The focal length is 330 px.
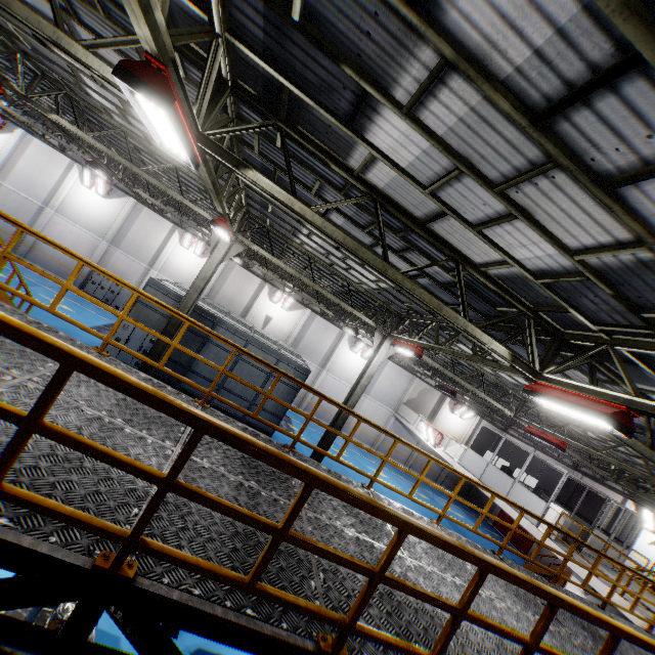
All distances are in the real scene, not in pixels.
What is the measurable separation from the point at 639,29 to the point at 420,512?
975 inches

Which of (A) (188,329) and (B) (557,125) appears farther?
(A) (188,329)

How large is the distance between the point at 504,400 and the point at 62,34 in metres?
23.9

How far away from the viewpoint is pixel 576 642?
5996 mm

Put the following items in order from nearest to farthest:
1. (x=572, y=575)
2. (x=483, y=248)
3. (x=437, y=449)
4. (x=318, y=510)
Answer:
(x=318, y=510), (x=483, y=248), (x=572, y=575), (x=437, y=449)

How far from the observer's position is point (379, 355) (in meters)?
13.8

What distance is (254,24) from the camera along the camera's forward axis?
12.4ft

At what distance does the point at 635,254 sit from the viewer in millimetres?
3729

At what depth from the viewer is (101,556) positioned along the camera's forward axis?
8.13ft

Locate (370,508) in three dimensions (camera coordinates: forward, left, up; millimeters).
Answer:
(2811, -373, -1550)

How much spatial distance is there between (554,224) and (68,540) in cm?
576

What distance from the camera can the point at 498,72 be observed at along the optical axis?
9.00 ft

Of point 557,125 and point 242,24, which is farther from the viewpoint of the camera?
point 242,24

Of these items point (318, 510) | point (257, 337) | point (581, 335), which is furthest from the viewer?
point (257, 337)

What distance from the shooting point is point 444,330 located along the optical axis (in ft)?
40.4

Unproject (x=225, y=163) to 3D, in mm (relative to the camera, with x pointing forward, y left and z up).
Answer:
(5020, 1561, 2518)

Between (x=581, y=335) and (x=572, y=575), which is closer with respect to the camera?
(x=581, y=335)

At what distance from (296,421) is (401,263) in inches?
767

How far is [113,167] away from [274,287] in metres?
14.7

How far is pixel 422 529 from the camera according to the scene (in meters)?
2.90

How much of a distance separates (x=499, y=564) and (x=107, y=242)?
29529 millimetres

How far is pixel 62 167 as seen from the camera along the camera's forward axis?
2389 centimetres

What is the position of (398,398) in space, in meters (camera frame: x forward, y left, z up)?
(31.03, -6.74, -6.74)
